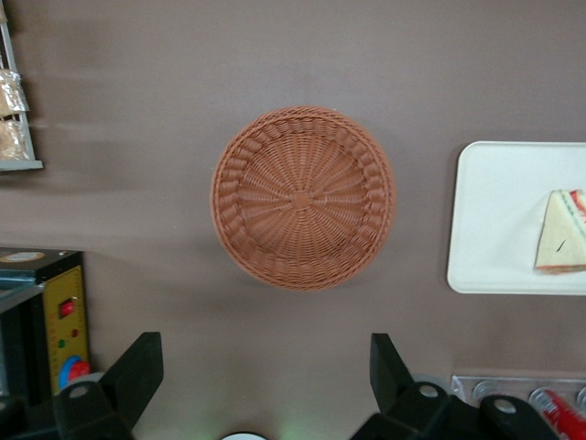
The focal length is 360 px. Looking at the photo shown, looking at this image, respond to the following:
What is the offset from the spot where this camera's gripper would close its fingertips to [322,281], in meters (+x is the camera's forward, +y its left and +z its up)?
(0.432, -0.058, -0.043)

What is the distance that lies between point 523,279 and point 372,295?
0.893 ft

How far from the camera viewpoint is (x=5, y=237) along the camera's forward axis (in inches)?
25.08

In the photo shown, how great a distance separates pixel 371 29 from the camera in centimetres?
56.4

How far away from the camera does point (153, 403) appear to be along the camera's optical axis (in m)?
0.694

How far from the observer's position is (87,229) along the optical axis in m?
0.632

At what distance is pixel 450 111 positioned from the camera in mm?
585

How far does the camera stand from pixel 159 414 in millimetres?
699

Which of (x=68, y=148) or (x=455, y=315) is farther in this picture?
(x=455, y=315)

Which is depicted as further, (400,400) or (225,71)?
(225,71)

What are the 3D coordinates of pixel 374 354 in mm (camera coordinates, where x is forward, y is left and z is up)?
(140, -31, -51)

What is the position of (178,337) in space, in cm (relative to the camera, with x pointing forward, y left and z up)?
(66.8, 22.2, -21.3)

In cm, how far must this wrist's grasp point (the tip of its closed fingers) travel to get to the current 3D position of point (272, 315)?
50.7

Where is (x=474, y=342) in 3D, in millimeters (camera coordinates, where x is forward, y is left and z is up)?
(660, -335, -220)

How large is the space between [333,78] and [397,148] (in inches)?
6.20

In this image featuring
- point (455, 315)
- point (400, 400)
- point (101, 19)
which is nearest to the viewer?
point (400, 400)

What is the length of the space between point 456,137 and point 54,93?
0.677 meters

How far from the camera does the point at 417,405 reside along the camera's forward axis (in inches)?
3.85

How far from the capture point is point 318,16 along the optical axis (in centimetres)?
56.1

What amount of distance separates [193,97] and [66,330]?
1.463 ft

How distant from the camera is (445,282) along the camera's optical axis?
0.639 m

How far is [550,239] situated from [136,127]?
0.742 metres

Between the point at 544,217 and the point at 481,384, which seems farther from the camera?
the point at 481,384

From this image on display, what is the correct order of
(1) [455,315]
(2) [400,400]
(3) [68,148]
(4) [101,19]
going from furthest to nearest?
(1) [455,315] → (3) [68,148] → (4) [101,19] → (2) [400,400]

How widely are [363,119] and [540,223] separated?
1.182 ft

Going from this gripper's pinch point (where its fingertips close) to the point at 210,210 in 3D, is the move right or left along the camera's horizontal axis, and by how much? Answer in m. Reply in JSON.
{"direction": "left", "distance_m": 0.137}

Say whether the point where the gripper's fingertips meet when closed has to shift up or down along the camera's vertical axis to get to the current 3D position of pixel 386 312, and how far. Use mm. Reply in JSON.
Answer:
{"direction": "down", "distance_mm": 108}
